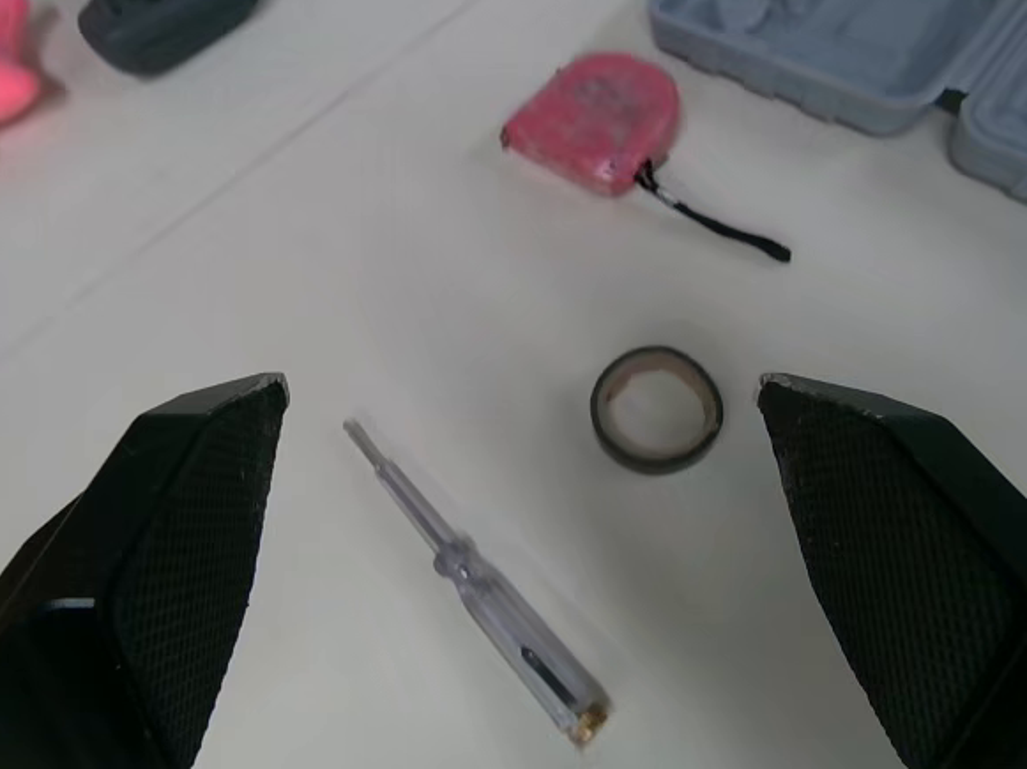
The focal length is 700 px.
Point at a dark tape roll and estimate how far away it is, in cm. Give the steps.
Position in the image: (628, 451)
Opposite edges: (609, 365), (701, 457)
Span in pixels = √((701 − 609)² + (457 − 365)²) = 130 px
True span ≈ 4.2 cm
Distance = focal length × true span ÷ span in pixels = 700 × 4.2 ÷ 130 = 22.6 cm
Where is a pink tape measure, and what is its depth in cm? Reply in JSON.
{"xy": [600, 124], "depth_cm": 27.5}
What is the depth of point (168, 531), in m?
0.065
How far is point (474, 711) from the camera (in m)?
0.208
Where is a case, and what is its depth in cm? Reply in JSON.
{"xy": [859, 22], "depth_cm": 28.0}
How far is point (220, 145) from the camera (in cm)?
34.8
